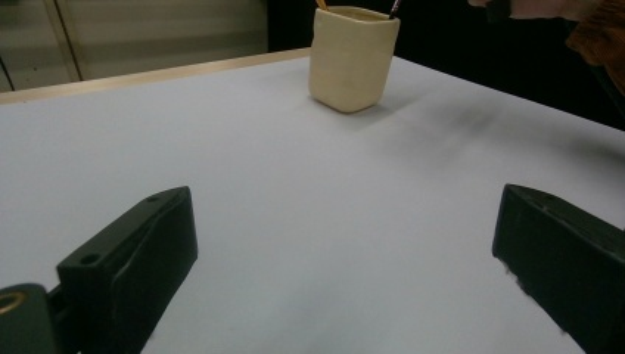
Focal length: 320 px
How far away from the viewer does pixel (534,96) sit? Round it. 72 cm
At what distance from the camera does pixel (283,301) appear? Round it. 19 cm
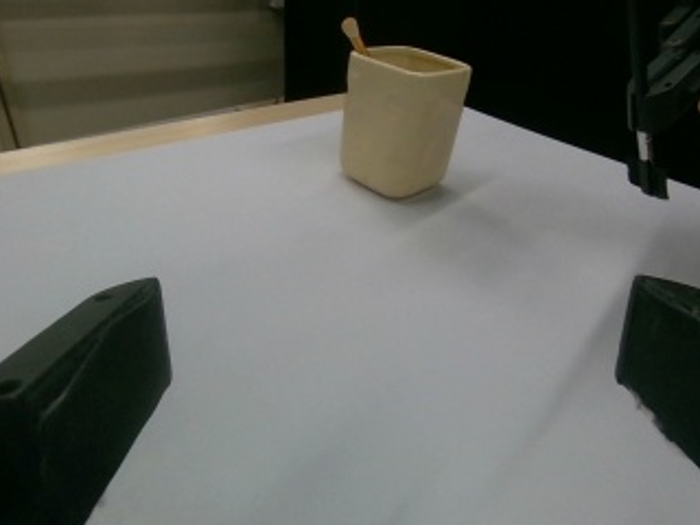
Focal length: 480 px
How far away from the viewer does pixel (440,307) sit? Round it. 31 cm
At what distance from the camera does pixel (1,243) appear? Round it. 30 cm
